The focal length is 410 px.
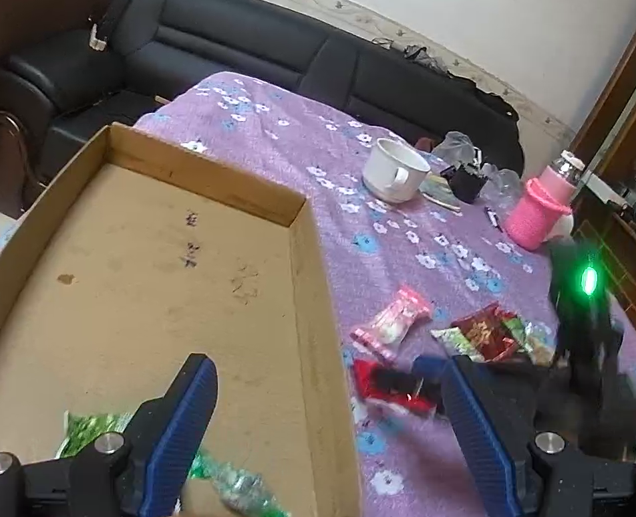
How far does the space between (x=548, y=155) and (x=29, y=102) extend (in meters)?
2.254

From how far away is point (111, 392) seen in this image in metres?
0.189

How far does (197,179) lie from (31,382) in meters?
0.236

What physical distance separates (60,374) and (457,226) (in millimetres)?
552

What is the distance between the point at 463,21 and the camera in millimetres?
1527

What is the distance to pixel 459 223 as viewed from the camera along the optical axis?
0.605m

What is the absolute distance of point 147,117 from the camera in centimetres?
44.2

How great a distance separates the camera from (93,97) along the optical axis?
3.714 ft

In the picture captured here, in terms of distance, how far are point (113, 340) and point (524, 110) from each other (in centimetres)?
204.4

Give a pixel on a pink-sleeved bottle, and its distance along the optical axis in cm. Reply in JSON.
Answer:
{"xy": [542, 208], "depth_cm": 61.6}

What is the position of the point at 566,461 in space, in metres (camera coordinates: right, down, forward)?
(0.049, 0.040, 0.063)

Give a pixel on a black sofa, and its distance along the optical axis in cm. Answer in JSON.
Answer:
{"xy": [228, 47], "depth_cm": 137.9}

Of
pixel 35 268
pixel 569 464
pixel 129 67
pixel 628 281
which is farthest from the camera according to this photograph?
pixel 129 67

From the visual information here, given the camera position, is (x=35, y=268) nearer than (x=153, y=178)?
Yes

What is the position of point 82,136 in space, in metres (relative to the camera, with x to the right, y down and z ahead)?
(-0.676, -0.345, 1.003)

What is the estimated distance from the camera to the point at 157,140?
1.089ft

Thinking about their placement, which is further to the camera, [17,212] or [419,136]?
[419,136]

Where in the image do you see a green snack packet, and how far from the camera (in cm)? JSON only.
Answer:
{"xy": [241, 492], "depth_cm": 17.2}

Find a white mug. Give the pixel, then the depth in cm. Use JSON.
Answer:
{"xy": [395, 171], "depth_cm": 51.0}

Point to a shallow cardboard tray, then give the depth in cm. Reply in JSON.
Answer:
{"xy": [314, 308], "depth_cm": 29.3}

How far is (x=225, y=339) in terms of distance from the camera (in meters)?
0.257

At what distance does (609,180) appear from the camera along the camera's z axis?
1.384 metres
